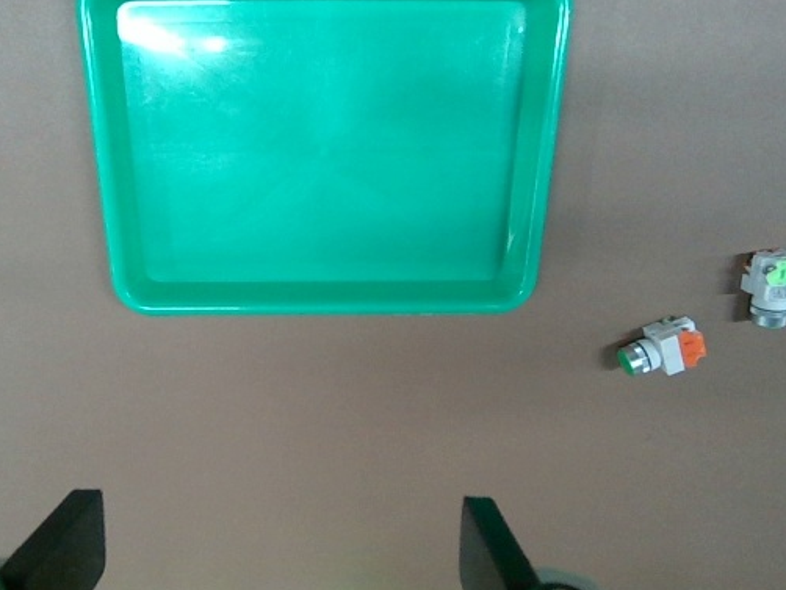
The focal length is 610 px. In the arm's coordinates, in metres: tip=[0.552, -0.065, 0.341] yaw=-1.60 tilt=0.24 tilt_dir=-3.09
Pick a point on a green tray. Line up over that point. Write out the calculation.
Green tray: pixel (324, 138)
Spot straight below the gripper: (298, 241)
Gap right in the image: about 0.022 m
Gap up in the image: about 0.081 m
Image right, in the arm's axes = (cos(yaw), sin(yaw)) = (cos(-1.60), sin(-1.60)) = (-0.029, -1.000)
Image up, in the arm's axes = (-sin(yaw), cos(yaw)) = (1.000, -0.029)
Move = gap right * image right + gap up * image up = 0.022 * (-0.029, -1.000) + 0.081 * (1.000, -0.029) = (0.080, -0.024) m
Target = tip + move = (0.552, -0.065) + (0.080, -0.024) = (0.632, -0.089) m
Length of the move = sqrt(0.080^2 + (-0.024)^2) = 0.084 m
Lined up already (within 0.02 m)? 0.084 >= 0.02, so no
